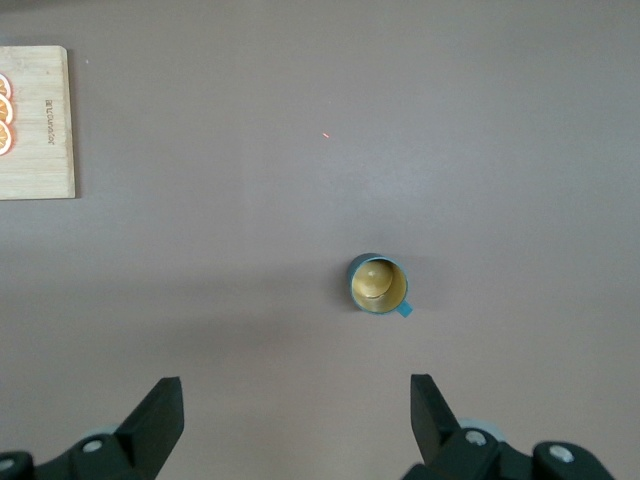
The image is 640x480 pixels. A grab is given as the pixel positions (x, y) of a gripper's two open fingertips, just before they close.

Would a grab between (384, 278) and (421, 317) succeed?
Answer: Yes

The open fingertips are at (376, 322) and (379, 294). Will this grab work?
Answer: Yes

